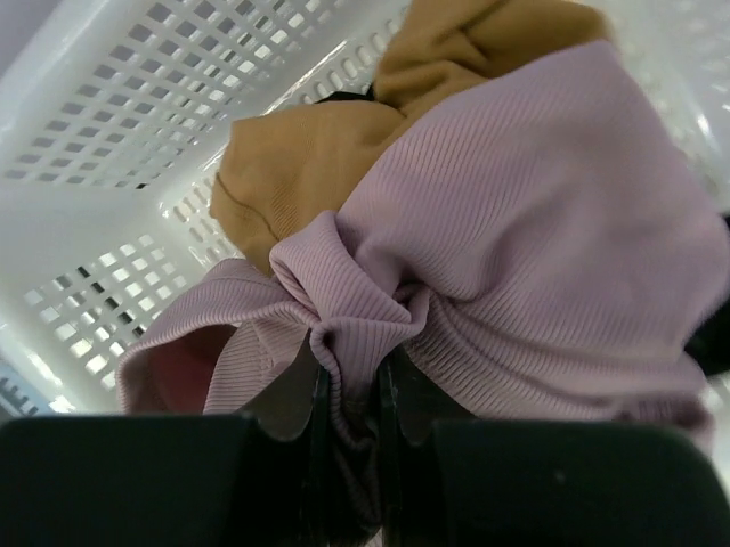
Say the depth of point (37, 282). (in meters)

0.205 m

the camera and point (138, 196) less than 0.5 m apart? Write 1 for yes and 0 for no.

1

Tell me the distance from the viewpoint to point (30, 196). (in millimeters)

193 mm

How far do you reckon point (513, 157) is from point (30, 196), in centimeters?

20.3 cm

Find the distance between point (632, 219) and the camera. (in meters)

0.117 m

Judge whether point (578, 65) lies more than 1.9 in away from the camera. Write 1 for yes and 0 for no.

1

